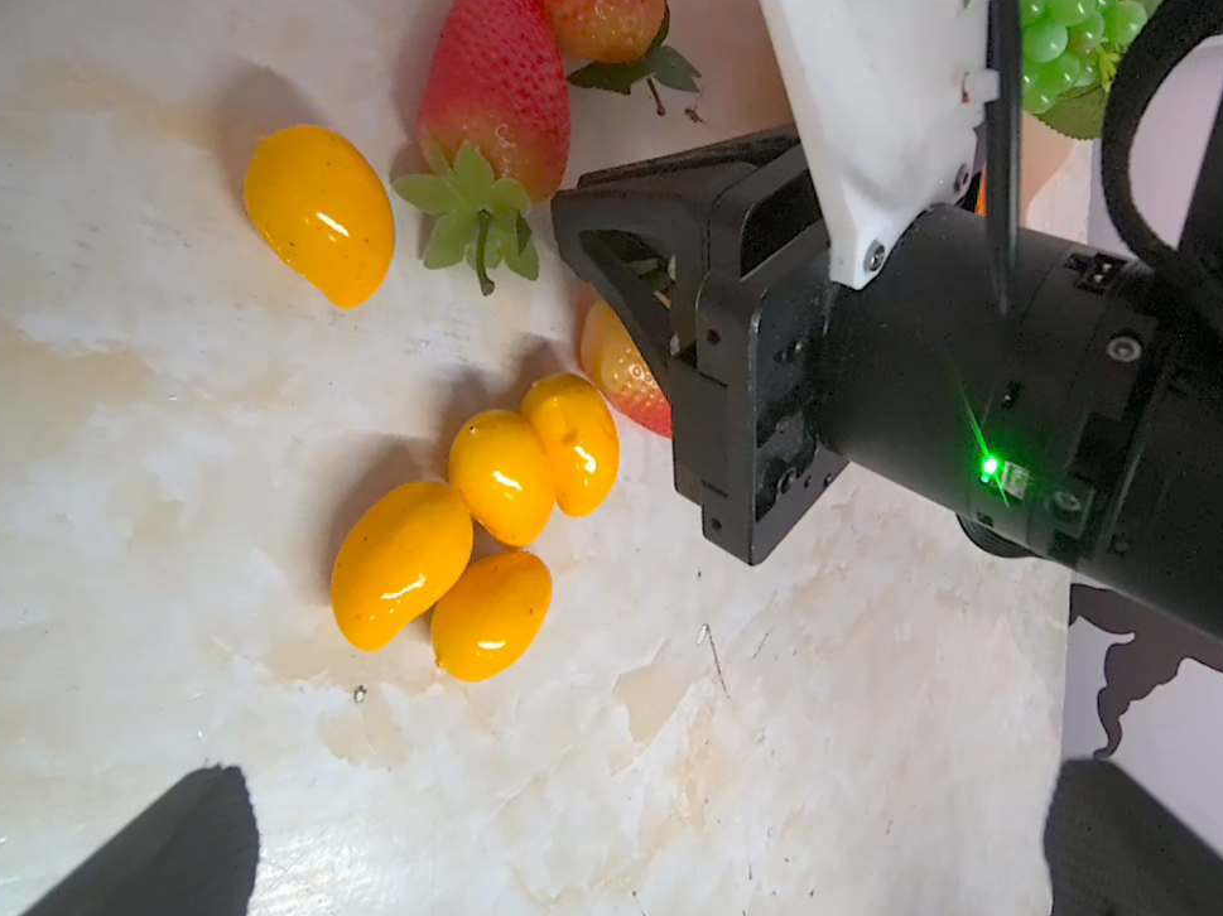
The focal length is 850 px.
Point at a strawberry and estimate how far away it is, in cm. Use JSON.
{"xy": [492, 131], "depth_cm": 20.4}
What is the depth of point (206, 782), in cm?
9.1
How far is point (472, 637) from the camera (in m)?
0.21
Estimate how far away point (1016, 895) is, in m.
0.61
